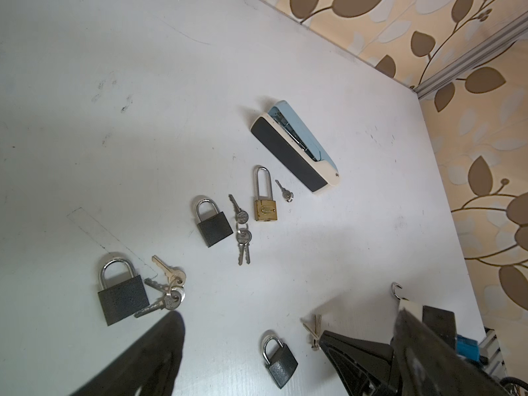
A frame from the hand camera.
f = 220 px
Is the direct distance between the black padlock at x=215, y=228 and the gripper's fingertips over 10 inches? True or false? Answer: false
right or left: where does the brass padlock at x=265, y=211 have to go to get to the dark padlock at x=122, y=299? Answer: left
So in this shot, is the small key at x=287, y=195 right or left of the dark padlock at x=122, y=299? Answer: right
